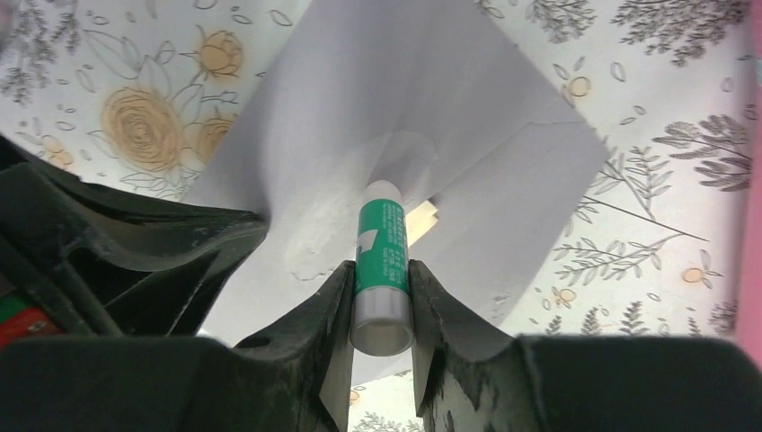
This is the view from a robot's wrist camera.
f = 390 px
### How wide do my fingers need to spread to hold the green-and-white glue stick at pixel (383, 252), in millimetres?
It's about 18 millimetres across.

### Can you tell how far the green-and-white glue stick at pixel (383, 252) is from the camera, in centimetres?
It's about 13.4 centimetres away.

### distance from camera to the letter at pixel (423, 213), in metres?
Looks like 0.182 metres.

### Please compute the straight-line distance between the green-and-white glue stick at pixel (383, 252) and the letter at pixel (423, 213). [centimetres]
Estimated: 5.4 centimetres.

